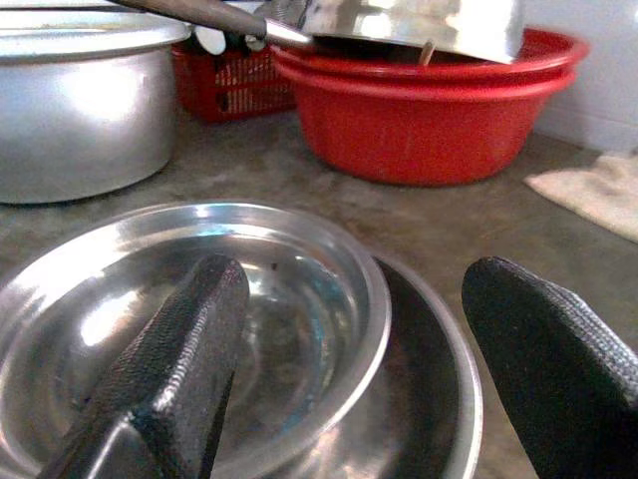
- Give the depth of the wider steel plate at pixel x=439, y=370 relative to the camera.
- ~6.0 inches
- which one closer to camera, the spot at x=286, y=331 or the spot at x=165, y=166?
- The spot at x=286, y=331
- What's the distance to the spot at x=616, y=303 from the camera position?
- ~9.2 inches
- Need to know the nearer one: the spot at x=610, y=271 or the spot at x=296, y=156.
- The spot at x=610, y=271
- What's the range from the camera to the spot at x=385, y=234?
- ~11.5 inches
